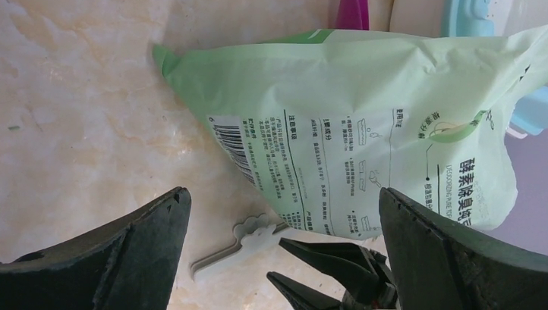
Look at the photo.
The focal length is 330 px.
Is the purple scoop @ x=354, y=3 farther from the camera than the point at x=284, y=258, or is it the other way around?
The point at x=284, y=258
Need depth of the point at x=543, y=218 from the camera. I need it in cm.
Around 73.2 cm
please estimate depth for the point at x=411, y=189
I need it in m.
Around 0.233 m
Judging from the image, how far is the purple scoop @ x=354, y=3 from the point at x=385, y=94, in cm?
Around 15.1 cm
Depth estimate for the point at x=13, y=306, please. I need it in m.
Around 0.055 m
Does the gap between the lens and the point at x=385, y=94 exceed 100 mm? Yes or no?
Yes
